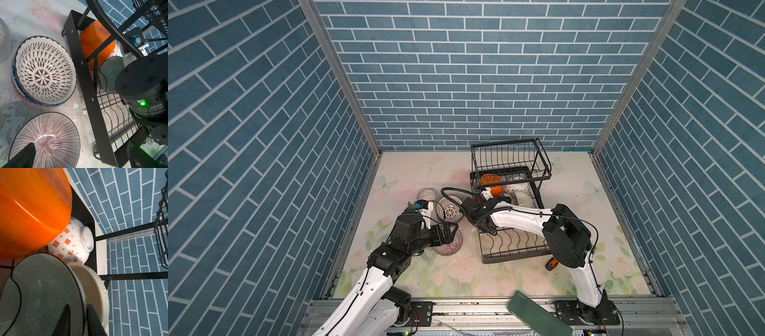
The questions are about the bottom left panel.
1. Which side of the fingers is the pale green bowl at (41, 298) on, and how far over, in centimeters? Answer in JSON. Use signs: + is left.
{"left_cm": 4.7}
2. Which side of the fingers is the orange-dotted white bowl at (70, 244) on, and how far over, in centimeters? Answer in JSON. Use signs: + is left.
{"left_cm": 1.1}
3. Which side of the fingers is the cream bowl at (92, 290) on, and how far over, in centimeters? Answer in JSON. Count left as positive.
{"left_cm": -2.1}
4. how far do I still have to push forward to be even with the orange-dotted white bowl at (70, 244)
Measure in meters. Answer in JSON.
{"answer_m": 0.098}
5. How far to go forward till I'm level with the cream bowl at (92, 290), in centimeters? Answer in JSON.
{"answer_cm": 3.1}
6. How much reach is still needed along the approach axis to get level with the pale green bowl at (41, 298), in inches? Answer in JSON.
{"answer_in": 1.2}
